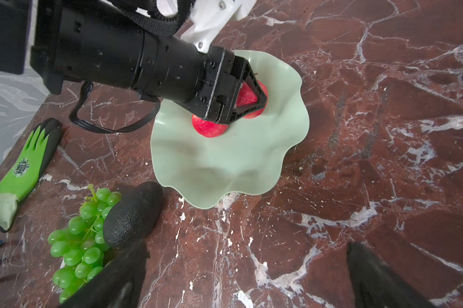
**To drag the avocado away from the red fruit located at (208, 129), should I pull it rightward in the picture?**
no

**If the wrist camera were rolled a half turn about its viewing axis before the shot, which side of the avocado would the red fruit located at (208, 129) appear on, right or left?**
left

